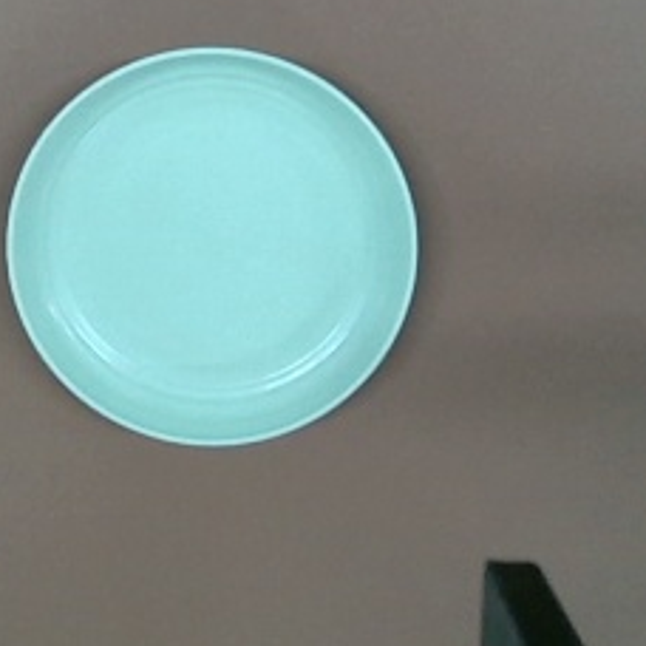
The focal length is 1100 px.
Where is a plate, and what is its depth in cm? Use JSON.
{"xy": [213, 222], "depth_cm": 54.9}
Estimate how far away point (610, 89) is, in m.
0.536
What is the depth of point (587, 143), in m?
0.541
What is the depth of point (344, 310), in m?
0.553
